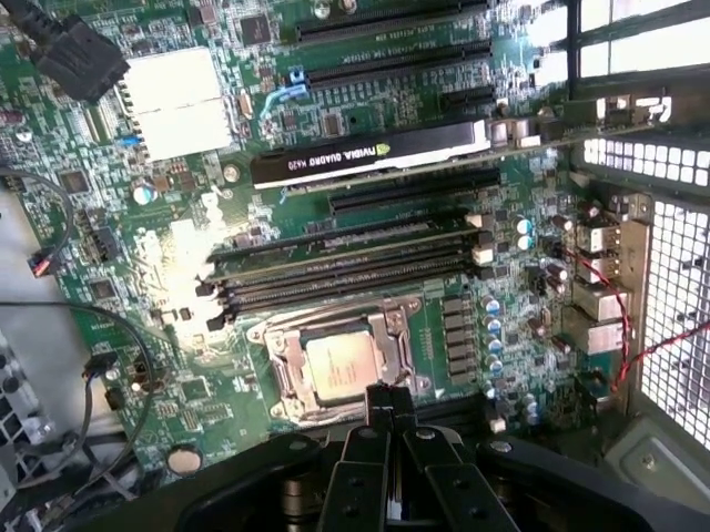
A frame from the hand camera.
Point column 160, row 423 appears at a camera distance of 27 cm.
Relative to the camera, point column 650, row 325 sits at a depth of 23 cm.
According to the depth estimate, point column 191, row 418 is 27 cm from the camera.
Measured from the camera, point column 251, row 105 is 21 cm away.
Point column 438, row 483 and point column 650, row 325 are 20 cm apart.
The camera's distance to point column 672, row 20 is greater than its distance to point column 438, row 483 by 7 cm.
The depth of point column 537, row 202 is 24 cm.
